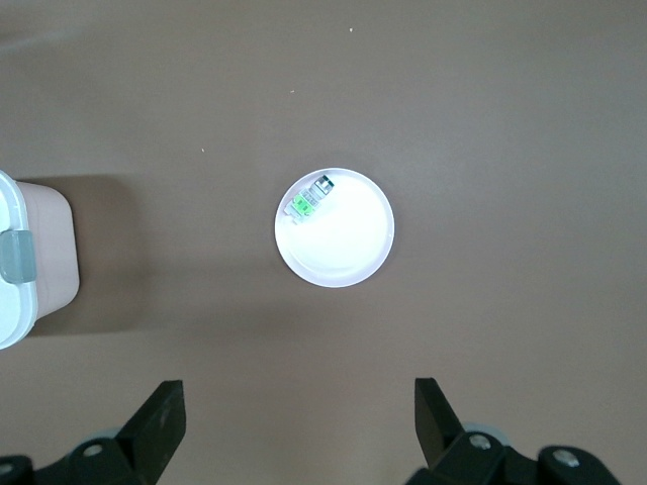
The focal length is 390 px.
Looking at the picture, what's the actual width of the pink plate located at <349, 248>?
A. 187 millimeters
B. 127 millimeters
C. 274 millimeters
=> A. 187 millimeters
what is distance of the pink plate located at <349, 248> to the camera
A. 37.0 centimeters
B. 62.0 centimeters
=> B. 62.0 centimeters
